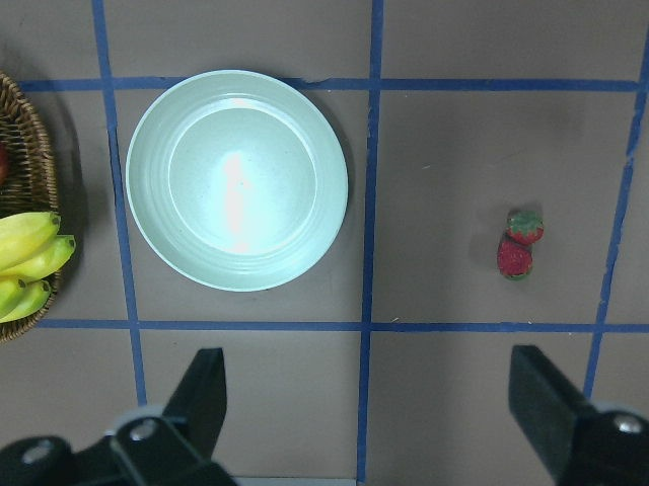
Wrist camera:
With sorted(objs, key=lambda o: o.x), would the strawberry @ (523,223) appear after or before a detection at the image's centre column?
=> After
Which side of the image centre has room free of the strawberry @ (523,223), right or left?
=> Left
